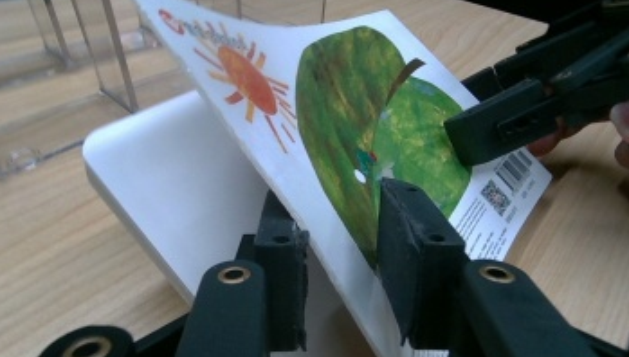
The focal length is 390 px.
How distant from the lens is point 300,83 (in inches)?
4.94

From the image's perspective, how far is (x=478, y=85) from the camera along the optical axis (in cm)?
22.4

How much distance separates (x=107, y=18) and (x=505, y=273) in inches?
8.36

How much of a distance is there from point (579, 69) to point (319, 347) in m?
0.141

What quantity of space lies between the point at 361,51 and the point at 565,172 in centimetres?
15.4

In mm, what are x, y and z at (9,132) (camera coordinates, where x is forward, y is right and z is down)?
(222, -178, -27)

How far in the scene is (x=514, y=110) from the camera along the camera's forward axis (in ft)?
0.538

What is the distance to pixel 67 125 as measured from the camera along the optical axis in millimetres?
232

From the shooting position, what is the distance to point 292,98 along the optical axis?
11.7cm

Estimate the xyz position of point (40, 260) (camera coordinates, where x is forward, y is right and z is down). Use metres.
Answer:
(0.158, -0.115, 0.034)

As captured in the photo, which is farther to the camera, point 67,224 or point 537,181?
point 537,181

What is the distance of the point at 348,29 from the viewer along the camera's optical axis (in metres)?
0.173

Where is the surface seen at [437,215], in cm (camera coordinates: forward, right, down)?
(8.2, 2.5, 0.8)

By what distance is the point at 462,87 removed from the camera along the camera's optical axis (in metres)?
0.216

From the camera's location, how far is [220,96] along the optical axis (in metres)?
0.092

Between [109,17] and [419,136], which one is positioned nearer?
[419,136]

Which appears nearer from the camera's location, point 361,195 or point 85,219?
point 361,195

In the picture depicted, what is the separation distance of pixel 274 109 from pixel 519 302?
0.072 metres

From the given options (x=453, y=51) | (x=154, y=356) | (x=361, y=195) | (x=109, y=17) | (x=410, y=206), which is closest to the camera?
(x=154, y=356)

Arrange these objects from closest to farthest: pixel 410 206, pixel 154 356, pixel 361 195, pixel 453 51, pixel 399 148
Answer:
pixel 154 356
pixel 410 206
pixel 361 195
pixel 399 148
pixel 453 51

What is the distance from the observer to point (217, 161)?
0.121 meters

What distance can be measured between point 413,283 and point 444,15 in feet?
1.481
